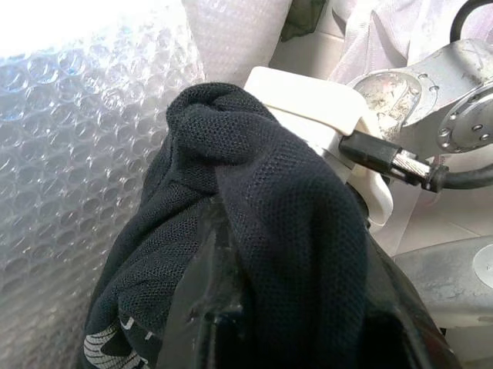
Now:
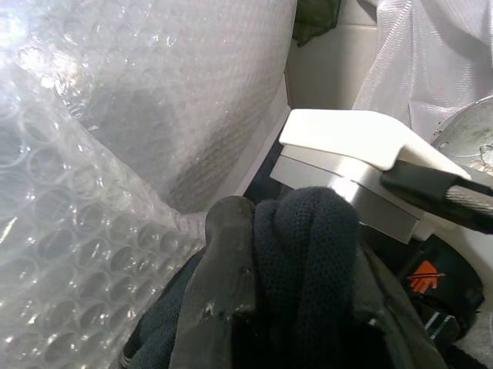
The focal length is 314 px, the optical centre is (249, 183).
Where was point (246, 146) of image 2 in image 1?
hidden
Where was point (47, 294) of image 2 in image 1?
[155, 124]
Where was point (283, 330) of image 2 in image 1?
on the gripper
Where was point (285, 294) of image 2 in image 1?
on the gripper
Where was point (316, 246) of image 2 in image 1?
on the gripper
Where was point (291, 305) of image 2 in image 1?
on the gripper
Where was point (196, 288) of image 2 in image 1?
on the gripper
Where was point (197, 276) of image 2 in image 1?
on the gripper
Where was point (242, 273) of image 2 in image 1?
on the gripper
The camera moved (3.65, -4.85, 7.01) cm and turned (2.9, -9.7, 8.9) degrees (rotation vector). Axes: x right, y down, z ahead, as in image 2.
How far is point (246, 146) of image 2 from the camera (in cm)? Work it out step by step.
In image 1: hidden, so can't triangulate
Estimated depth: about 26.9 cm
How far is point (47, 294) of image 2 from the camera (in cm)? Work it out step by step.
In image 1: (155, 124)
Lens distortion: small
Corrected for the turn = (155, 124) rotated by (-2.9, 9.7, -8.9) degrees = (205, 153)
Disparity in x = 205 - 47 = 158 px
Pixels from centre = 205 - 249 = -44 px
Depth = (focal length * move right - pixels from centre * move ahead) / disparity = (314 * 3.65 - (-44) * 7.01) / 158 = (1146.1 - (-308.44)) / 158 = 1454.54 / 158 = 9.2 cm
